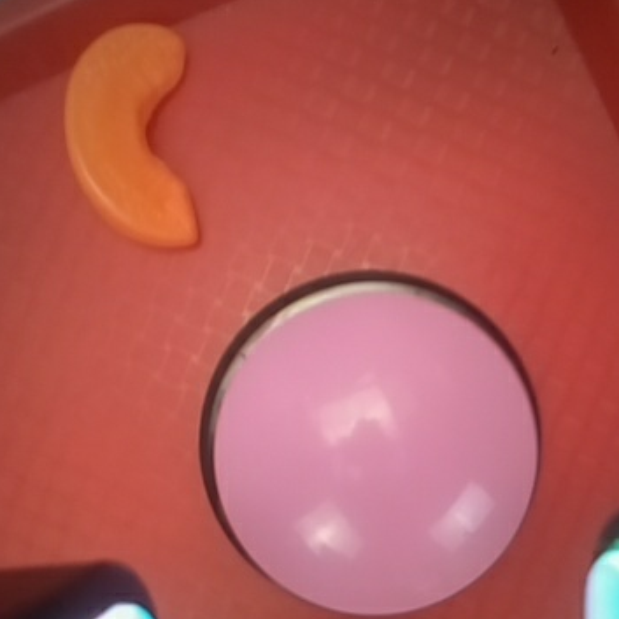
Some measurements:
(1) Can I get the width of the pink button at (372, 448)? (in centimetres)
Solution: Best guess: 7.2 centimetres.
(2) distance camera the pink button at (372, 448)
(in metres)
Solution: Close to 0.124 metres.
